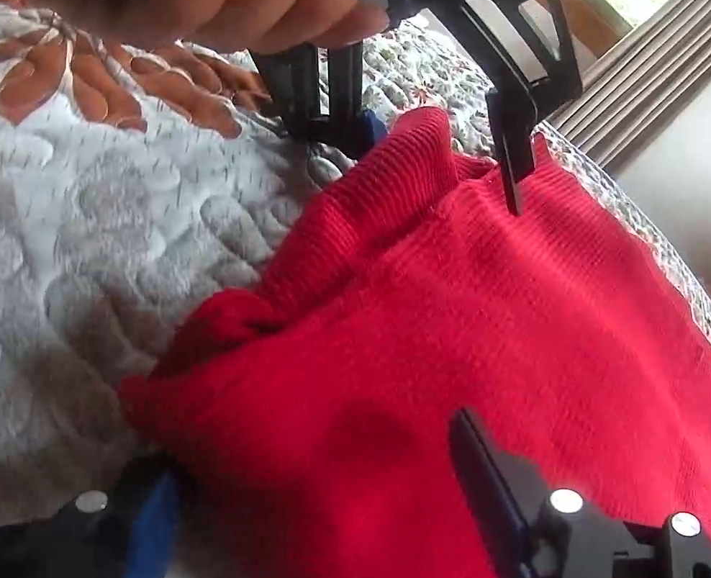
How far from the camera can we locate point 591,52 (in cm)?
141.1

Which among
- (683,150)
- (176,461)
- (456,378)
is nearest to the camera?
(176,461)

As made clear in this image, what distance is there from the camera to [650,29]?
3.664ft

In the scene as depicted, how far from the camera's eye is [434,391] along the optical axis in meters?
0.122

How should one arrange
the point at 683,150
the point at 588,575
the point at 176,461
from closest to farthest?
the point at 588,575, the point at 176,461, the point at 683,150

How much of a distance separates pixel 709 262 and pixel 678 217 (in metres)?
0.286

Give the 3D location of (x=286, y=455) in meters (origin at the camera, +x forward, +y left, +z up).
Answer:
(0.094, 0.015, -0.037)

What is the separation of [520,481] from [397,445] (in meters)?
0.039

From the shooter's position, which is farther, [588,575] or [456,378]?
[456,378]

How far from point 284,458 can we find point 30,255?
0.299 feet

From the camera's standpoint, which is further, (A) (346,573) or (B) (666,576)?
(A) (346,573)

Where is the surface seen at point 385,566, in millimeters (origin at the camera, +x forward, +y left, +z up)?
(89, -8, -65)

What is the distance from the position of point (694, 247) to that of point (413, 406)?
2.039 metres

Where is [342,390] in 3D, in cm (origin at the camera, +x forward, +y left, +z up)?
(11.3, 0.3, -2.6)

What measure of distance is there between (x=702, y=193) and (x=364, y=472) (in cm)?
197.3

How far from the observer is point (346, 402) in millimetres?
111

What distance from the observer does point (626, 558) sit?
5.5 centimetres

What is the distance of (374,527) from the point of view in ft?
0.308

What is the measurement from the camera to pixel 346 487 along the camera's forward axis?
0.318 ft

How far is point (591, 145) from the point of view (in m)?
1.463

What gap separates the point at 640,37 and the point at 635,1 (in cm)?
34.5

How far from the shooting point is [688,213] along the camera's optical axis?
1456mm
